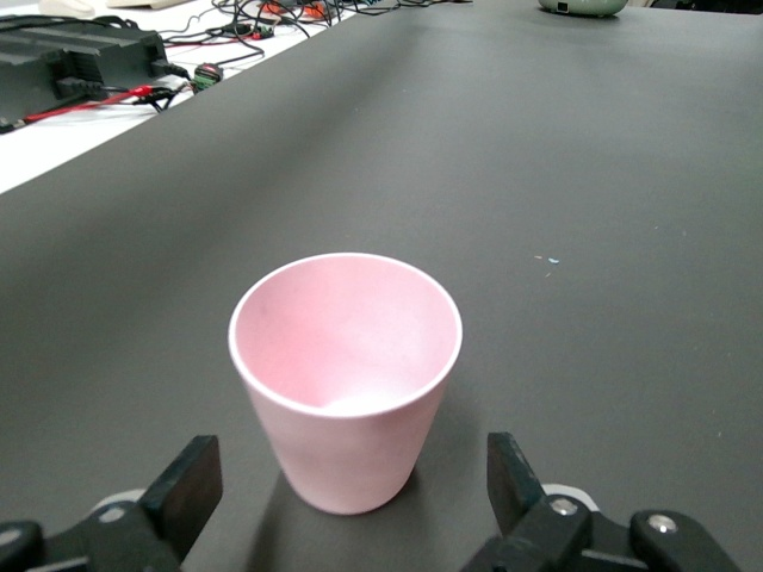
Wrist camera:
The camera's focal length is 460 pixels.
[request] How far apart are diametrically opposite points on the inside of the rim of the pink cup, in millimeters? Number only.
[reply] 70
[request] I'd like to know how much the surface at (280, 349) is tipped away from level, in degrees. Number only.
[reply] 86
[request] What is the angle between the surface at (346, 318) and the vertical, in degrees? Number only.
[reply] 5
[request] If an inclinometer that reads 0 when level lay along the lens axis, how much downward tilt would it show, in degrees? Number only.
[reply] 38
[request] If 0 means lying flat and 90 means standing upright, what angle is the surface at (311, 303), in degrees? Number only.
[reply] 80
